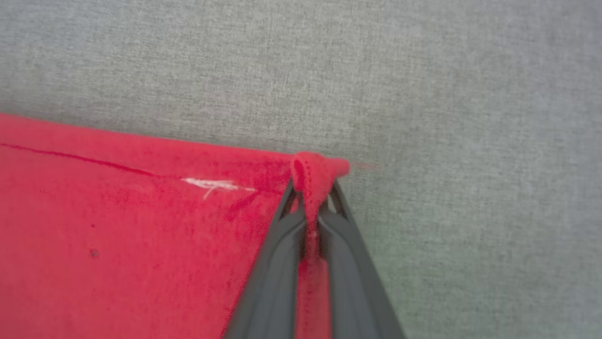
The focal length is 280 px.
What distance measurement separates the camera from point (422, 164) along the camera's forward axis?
0.12 meters

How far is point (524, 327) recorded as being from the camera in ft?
0.39

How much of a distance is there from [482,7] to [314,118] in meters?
0.10

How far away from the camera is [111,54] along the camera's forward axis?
133 mm

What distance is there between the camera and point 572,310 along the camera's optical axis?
11.9 centimetres

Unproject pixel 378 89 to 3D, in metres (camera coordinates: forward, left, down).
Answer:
(0.128, -0.036, -0.037)

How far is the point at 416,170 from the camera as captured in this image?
12.4 cm

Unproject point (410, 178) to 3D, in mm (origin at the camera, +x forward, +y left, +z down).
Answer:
(124, -49, 4)

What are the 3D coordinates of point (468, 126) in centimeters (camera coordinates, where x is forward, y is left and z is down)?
(12.5, -7.7, -2.0)

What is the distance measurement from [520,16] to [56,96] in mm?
231

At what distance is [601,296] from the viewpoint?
11.9cm

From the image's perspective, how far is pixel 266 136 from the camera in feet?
0.42

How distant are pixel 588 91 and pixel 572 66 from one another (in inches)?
0.56

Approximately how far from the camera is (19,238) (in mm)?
121

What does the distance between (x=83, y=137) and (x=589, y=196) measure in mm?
231

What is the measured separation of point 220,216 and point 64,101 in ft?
0.31

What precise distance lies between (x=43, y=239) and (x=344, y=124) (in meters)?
0.14

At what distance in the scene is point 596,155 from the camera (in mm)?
123
